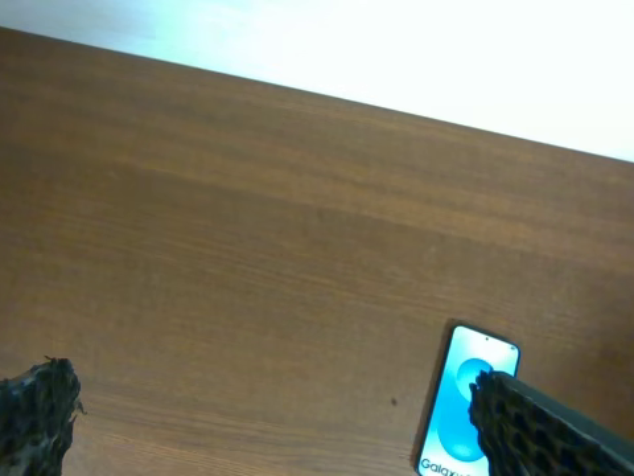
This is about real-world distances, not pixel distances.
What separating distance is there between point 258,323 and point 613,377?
39.5 centimetres

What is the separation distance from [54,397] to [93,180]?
0.456m

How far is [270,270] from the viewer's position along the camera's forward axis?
1.558ft

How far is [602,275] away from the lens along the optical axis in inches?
20.78

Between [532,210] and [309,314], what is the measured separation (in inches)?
11.89

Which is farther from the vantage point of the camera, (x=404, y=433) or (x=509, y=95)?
(x=509, y=95)

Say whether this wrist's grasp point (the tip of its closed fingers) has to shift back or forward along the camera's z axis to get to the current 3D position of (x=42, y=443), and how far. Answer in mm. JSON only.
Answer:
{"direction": "back", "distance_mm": 17}

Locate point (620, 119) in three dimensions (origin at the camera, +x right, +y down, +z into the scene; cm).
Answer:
(34.1, -13.4, 50.9)

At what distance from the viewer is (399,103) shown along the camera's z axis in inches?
21.38

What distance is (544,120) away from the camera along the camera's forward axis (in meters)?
0.531

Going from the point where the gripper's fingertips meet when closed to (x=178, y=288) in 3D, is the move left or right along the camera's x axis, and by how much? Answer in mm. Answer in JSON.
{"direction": "left", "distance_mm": 142}

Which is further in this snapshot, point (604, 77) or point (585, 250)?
point (585, 250)

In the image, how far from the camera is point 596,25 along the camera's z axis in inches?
15.66

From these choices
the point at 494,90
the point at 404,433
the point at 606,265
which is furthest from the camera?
the point at 606,265

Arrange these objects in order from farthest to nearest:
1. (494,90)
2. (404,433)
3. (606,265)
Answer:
(606,265), (494,90), (404,433)

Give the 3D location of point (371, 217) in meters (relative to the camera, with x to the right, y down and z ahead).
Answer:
(0.063, -0.024, 0.509)

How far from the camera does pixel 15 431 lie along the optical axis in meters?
0.069

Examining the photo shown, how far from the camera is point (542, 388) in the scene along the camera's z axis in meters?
0.479

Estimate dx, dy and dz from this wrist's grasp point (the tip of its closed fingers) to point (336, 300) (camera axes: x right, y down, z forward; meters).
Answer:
(0.028, 0.035, 0.381)

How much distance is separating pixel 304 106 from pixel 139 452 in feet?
1.408

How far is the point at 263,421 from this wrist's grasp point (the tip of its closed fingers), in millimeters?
370

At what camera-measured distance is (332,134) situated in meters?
0.534

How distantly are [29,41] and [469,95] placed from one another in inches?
21.56

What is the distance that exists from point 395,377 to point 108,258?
335 millimetres

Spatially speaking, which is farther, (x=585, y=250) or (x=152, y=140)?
(x=585, y=250)

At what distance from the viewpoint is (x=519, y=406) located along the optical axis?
0.085 metres

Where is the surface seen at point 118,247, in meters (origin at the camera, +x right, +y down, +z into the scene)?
(-0.221, 0.011, 0.459)
